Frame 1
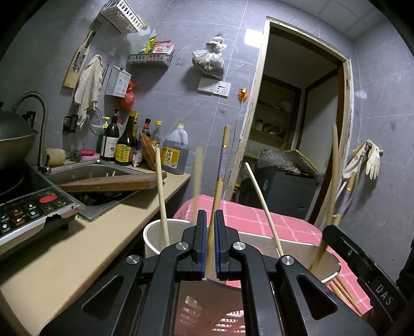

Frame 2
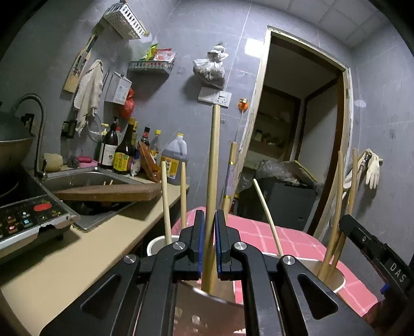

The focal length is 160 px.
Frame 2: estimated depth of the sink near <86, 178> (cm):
54
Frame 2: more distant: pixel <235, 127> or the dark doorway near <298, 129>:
dark doorway near <298, 129>
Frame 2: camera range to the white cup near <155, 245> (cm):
11
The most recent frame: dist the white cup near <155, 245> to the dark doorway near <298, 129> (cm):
226
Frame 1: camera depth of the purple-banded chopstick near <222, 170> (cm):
16
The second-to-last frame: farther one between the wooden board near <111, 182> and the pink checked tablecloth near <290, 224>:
pink checked tablecloth
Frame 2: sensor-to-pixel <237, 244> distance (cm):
8
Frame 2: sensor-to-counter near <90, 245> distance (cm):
20
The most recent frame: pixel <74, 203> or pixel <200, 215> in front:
pixel <200, 215>
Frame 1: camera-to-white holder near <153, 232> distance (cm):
12
